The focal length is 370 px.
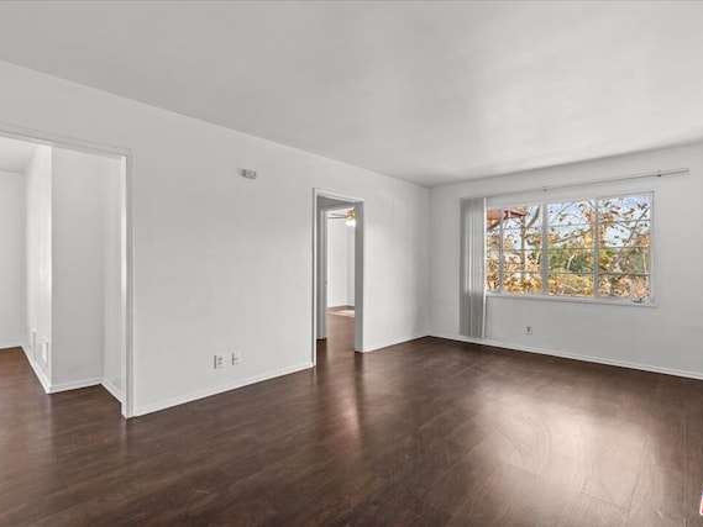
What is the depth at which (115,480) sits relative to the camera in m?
2.28

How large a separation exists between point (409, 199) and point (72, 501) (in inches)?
211

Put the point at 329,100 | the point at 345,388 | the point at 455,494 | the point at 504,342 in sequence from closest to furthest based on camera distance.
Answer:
the point at 455,494, the point at 329,100, the point at 345,388, the point at 504,342

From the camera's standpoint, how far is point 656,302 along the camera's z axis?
432cm

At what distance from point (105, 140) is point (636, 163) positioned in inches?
222

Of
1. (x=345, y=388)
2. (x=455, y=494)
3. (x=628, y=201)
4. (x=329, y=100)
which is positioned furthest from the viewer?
(x=628, y=201)

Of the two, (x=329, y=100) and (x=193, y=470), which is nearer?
(x=193, y=470)

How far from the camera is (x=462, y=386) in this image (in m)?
3.87

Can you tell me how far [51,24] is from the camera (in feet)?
7.17

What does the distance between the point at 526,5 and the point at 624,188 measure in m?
3.68

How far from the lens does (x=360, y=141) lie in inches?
163

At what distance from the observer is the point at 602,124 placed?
11.4 ft

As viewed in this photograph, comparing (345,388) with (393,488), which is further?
(345,388)

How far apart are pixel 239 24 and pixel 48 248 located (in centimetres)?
341

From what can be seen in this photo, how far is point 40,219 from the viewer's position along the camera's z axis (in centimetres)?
454

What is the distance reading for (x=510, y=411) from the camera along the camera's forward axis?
322cm

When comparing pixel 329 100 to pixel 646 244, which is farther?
pixel 646 244

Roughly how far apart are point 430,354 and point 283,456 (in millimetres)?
3137

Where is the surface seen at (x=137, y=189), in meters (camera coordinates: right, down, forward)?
(-1.82, -0.63, 3.24)

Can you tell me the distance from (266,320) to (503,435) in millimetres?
2610

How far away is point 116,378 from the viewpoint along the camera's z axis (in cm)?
374

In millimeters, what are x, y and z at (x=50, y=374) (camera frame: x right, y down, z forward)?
(-3055, 1129, 3893)

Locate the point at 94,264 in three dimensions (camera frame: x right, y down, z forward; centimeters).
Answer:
(-283, 1, 421)
